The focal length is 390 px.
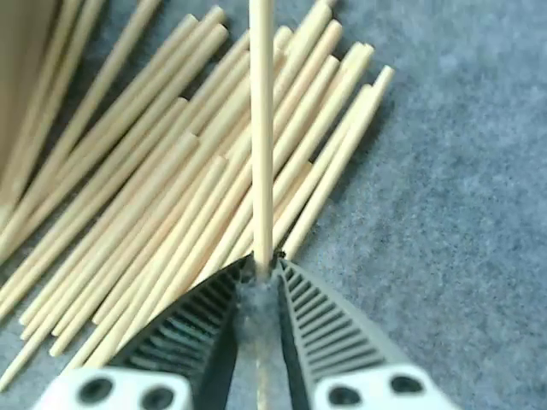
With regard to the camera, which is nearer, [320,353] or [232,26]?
[320,353]

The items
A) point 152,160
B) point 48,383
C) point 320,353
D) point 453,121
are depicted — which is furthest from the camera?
point 48,383

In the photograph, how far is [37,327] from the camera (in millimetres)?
213

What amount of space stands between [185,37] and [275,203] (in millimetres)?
84

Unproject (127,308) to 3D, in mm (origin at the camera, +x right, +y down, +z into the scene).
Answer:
(-74, 53, 198)

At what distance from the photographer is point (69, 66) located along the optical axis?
0.187 m

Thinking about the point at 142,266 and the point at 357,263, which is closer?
the point at 357,263

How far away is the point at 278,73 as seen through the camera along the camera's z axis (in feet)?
0.537

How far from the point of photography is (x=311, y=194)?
170 mm

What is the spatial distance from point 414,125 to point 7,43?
180mm

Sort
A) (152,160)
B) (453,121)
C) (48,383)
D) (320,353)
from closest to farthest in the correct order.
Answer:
1. (320,353)
2. (453,121)
3. (152,160)
4. (48,383)

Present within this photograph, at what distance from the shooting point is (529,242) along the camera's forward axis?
0.500 feet

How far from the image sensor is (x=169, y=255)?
0.186 meters

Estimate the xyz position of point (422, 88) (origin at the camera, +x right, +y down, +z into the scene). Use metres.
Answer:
(0.059, -0.047, 0.154)

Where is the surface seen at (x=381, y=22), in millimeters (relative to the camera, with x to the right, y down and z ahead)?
(43, -73, 154)

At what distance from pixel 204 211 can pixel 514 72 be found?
0.138 meters

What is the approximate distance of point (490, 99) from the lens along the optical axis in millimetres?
149

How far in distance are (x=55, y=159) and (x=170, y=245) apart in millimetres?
71

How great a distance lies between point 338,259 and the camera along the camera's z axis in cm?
17.0

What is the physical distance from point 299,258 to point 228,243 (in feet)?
0.110

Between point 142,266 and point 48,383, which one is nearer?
point 142,266

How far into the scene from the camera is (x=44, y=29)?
183 mm

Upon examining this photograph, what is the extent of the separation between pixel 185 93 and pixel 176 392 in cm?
13.8
